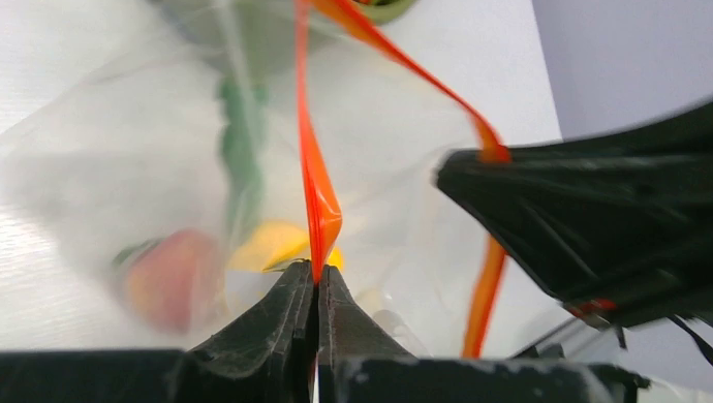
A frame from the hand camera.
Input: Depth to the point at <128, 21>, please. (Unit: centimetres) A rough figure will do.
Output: Roughly 35 cm.
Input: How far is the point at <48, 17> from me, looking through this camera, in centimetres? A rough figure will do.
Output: It's about 32 cm away.
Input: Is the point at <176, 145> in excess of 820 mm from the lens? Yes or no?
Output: No.
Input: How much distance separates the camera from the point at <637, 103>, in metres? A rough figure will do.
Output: About 0.72 m.
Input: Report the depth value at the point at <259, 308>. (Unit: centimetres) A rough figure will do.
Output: Roughly 10 cm.
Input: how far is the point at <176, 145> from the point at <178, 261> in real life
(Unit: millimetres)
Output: Straight line: 96 mm.
